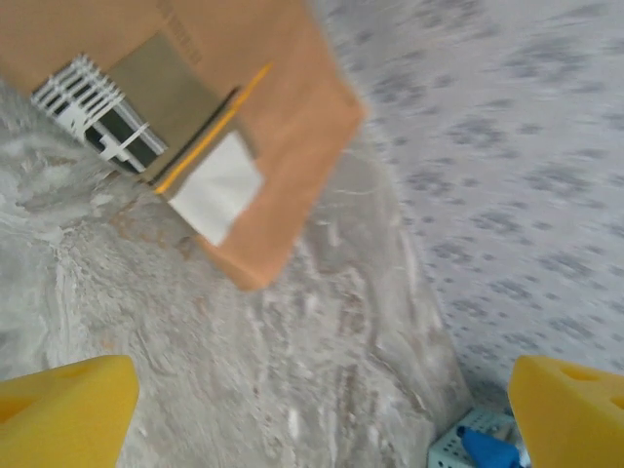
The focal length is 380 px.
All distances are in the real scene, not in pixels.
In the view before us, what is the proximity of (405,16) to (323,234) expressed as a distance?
20.4 centimetres

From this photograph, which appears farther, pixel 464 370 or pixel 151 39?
pixel 464 370

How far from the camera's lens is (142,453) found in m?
0.246

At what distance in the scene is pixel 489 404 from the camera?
0.714 metres

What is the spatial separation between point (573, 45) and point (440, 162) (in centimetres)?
15.8

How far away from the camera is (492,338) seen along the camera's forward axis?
585 millimetres

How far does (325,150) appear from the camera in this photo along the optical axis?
31.1 cm

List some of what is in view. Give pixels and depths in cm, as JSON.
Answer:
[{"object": "orange-tan t-shirt", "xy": [292, 127], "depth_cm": 28.0}]

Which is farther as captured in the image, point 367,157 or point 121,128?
point 367,157

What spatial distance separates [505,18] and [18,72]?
316mm

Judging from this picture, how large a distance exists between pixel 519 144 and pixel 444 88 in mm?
87

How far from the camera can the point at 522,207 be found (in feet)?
1.301

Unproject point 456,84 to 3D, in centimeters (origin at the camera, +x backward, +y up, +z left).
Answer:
(-34.4, 13.6, -12.7)

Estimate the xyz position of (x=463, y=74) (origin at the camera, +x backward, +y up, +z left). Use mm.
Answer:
(-334, 141, -129)

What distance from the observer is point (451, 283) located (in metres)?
0.546

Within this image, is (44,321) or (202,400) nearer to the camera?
(44,321)

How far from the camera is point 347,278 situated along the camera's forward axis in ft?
1.292

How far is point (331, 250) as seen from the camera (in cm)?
37.3
